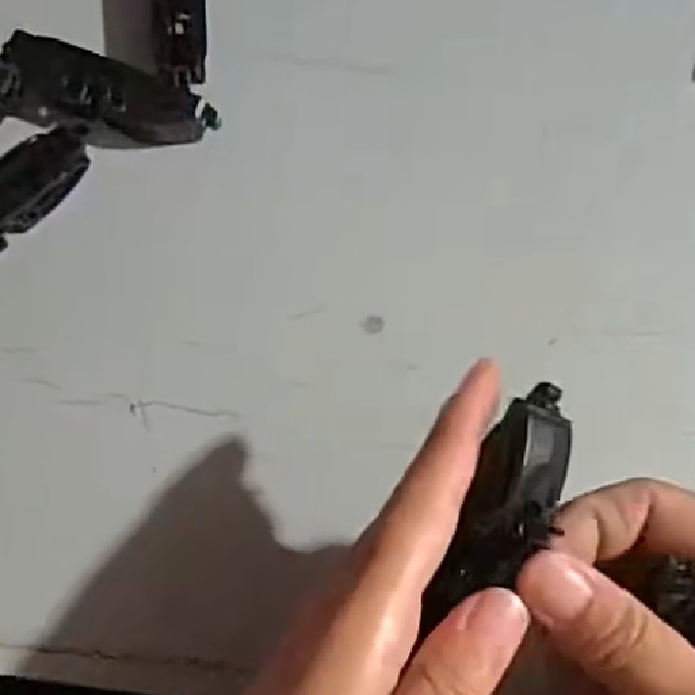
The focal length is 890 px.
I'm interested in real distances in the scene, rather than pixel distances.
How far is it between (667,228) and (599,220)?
24 mm

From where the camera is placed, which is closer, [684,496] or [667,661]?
[667,661]

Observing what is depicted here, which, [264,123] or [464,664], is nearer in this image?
[464,664]

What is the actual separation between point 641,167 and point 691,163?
19mm

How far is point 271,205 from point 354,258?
35 mm

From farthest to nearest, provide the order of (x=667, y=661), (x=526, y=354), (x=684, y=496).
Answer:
(x=526, y=354) > (x=684, y=496) > (x=667, y=661)

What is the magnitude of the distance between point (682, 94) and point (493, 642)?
23.4 cm

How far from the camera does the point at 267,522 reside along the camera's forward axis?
293 millimetres

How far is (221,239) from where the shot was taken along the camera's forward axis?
1.058 feet

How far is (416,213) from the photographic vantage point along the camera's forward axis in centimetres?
33.1

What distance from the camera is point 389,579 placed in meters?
0.204

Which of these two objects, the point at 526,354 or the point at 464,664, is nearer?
the point at 464,664

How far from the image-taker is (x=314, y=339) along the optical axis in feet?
1.028

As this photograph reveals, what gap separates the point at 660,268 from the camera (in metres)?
0.327

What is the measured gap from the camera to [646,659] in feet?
0.640

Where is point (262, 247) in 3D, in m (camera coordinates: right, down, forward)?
(-0.031, -0.034, 0.323)

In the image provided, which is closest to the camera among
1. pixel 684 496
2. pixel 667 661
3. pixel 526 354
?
pixel 667 661

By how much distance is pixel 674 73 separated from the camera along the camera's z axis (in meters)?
0.356

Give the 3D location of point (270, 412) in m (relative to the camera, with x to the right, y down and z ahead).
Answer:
(-0.027, 0.023, 0.304)

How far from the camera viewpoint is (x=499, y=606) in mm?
206

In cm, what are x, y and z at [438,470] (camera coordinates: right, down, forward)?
(2.2, 3.1, 21.9)

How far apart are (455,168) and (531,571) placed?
0.567 feet
